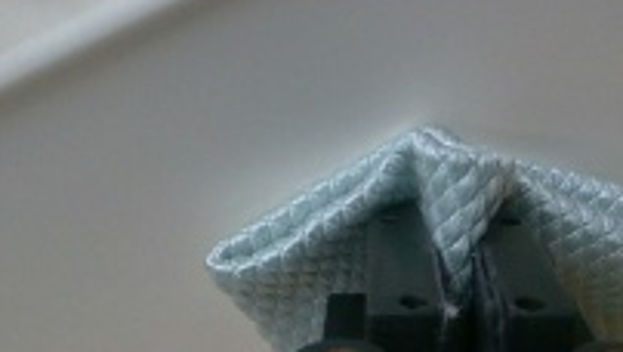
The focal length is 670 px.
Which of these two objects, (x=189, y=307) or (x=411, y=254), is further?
(x=189, y=307)

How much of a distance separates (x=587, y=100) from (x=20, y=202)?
84 mm

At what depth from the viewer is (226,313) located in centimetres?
12.1

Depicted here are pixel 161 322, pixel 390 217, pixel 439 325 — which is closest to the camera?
pixel 439 325

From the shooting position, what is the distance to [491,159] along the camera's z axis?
0.304 ft

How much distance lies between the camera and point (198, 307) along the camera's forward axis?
118mm

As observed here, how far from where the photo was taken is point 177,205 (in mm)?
100

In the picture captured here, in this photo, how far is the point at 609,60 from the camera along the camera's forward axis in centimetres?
9.6

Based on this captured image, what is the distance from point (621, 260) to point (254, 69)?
6.2 centimetres

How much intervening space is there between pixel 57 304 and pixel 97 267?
0.44 inches

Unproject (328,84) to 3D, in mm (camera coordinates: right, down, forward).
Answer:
(3, -12, 93)

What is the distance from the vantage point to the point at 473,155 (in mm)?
92

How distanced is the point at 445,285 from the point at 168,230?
4.2 centimetres

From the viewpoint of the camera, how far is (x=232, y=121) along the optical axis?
9.4 cm

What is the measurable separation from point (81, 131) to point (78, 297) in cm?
3.2

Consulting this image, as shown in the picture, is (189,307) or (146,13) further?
(189,307)

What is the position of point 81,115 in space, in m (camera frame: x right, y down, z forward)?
(-0.029, -0.007, 0.090)

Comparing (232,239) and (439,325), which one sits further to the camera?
(232,239)

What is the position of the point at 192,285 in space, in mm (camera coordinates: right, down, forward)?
(-20, 19, 114)

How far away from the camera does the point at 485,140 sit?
0.104 meters

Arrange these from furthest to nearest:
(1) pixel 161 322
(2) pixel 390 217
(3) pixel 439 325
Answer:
1. (1) pixel 161 322
2. (2) pixel 390 217
3. (3) pixel 439 325

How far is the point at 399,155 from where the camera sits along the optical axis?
0.316 feet

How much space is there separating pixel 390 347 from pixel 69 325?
0.063 m
